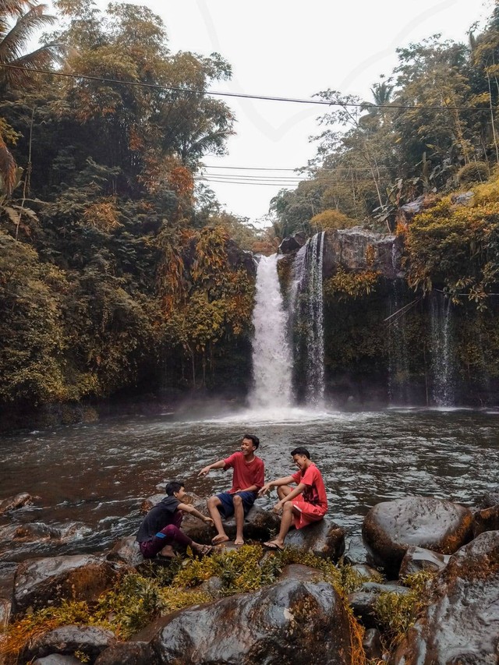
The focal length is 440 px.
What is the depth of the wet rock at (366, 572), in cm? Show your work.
Endpoints: (351, 565), (382, 580)
Physical size ≈ 34.8 cm
Size in pixels = √((382 − 351)² + (580 − 565)²) = 34 px
Depth = focal length × physical size / size in pixels = 440 × 34.8 / 34 = 450.4 cm
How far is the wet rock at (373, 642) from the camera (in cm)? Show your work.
Endpoints: (369, 628), (375, 659)
Physical size ≈ 20.7 cm
Size in pixels = √((375 − 369)² + (659 − 628)²) = 32 px
Depth = focal length × physical size / size in pixels = 440 × 20.7 / 32 = 284.6 cm
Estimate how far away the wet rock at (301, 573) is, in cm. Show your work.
Endpoints: (279, 575), (323, 576)
Physical size ≈ 38.9 cm
Size in pixels = √((323 − 279)² + (576 − 575)²) = 44 px
Depth = focal length × physical size / size in pixels = 440 × 38.9 / 44 = 389.0 cm
